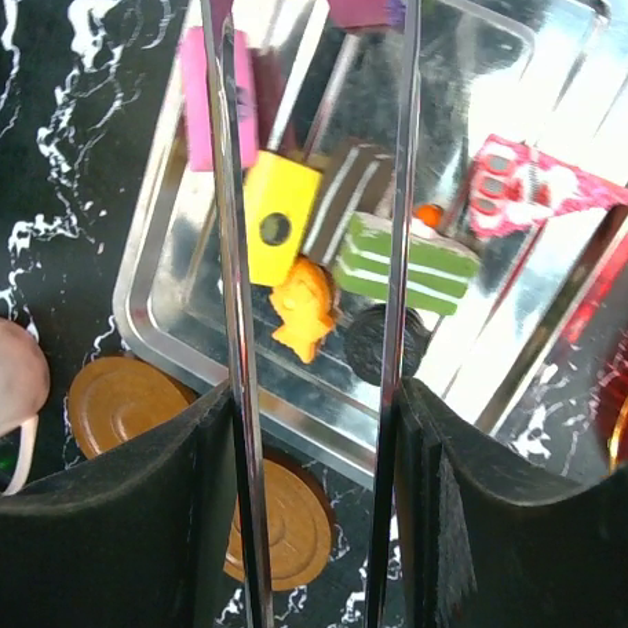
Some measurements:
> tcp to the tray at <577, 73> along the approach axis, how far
0.167 metres more.
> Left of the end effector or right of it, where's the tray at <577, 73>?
Easy: right.
